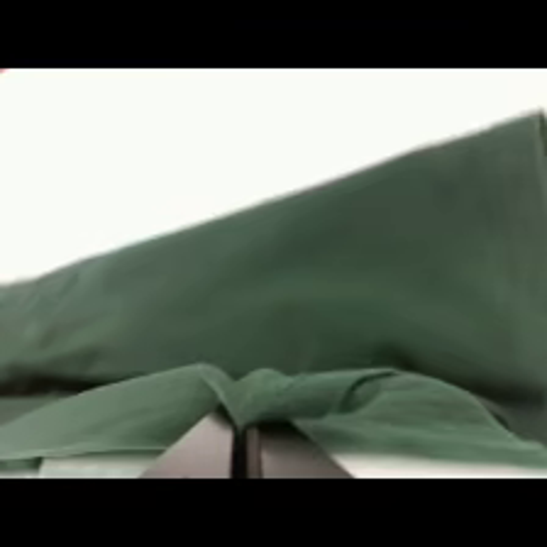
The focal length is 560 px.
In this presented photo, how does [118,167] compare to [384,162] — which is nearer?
[384,162]

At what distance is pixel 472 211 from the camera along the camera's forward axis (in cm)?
27.3

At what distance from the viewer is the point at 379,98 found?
0.306 meters

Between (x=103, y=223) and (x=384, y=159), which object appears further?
(x=103, y=223)

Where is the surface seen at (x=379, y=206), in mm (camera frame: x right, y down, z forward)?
(75, -52, 295)

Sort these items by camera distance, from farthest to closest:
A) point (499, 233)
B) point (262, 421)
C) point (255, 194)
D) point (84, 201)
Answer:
point (84, 201)
point (255, 194)
point (499, 233)
point (262, 421)

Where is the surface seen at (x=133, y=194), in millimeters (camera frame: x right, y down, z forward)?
(-83, -88, 447)

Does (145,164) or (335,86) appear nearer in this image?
(335,86)

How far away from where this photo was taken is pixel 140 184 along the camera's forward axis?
442 mm

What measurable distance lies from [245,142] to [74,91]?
0.711 feet

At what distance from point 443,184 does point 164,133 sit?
223mm

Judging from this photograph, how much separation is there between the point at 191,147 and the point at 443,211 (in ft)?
0.638

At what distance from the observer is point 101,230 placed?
475 millimetres

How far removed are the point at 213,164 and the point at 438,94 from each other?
0.157m

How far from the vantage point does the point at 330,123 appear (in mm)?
325

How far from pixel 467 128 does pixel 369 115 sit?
0.181 ft

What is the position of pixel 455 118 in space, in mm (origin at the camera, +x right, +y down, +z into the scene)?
(108, -93, 279)

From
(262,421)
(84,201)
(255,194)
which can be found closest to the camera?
(262,421)

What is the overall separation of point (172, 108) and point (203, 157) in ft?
0.180

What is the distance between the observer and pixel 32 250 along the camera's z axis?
546mm

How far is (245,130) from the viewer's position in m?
0.367

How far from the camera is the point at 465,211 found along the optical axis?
275 millimetres

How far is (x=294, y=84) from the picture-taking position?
0.344 meters
